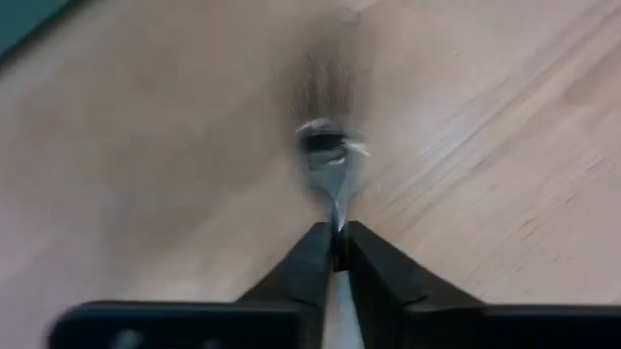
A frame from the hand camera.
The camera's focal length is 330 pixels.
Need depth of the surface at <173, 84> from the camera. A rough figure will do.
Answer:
About 11 centimetres.
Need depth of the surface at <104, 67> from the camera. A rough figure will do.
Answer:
About 11 centimetres.
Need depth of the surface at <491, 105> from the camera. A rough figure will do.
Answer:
About 11 centimetres.
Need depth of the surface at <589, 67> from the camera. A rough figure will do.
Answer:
About 12 centimetres.
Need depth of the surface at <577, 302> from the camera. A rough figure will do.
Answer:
About 11 centimetres.
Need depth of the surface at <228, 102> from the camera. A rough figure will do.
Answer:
About 11 centimetres.
